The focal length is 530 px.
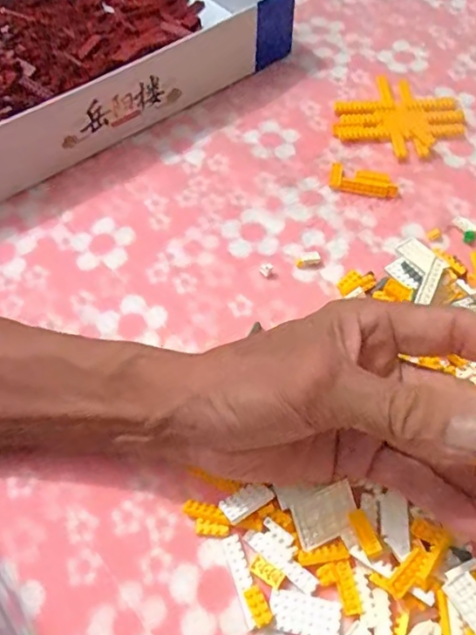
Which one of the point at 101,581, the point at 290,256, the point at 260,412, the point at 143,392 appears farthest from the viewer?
the point at 290,256

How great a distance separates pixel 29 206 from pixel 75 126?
0.065m

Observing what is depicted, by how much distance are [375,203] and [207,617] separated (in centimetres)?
27.9

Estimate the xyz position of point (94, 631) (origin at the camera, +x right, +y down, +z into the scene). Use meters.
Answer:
(-0.064, 0.141, 0.240)

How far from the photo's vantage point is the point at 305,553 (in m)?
0.250

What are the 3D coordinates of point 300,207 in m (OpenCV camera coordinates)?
(0.044, -0.078, 0.376)

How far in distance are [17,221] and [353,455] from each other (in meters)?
0.277

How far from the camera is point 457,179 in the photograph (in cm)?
39.0

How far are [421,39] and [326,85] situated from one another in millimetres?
112

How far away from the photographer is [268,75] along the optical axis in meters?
0.458

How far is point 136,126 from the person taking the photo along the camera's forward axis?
1.344ft

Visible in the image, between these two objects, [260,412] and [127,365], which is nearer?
[260,412]

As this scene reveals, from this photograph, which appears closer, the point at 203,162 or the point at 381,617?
the point at 381,617

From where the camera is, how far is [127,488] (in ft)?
0.895

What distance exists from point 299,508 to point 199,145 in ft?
0.930

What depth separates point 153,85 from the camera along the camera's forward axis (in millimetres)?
393

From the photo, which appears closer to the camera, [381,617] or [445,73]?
[381,617]

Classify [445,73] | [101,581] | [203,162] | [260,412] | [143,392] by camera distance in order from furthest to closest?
[445,73] → [203,162] → [101,581] → [143,392] → [260,412]

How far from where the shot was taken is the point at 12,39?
1.431 ft

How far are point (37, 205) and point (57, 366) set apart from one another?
0.182 m

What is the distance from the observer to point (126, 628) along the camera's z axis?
0.240m

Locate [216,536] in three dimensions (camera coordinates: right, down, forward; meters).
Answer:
(-0.010, 0.106, 0.258)

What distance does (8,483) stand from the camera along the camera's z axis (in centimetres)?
27.5
